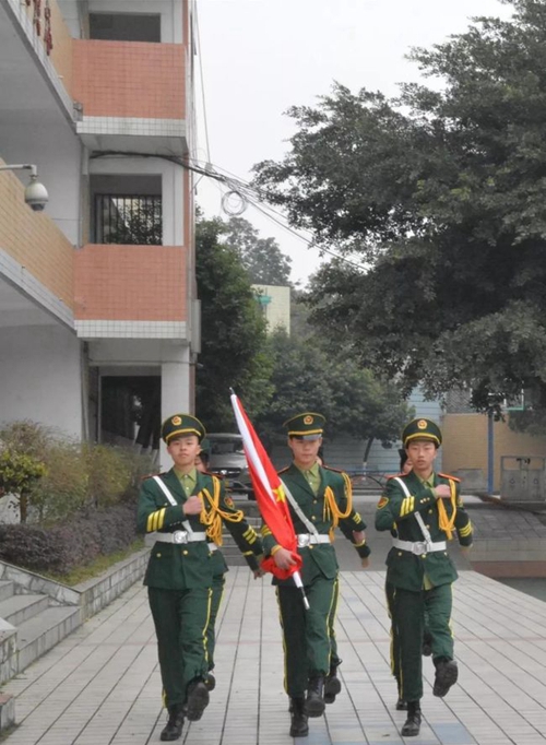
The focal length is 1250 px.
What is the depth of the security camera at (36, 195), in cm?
1296.1
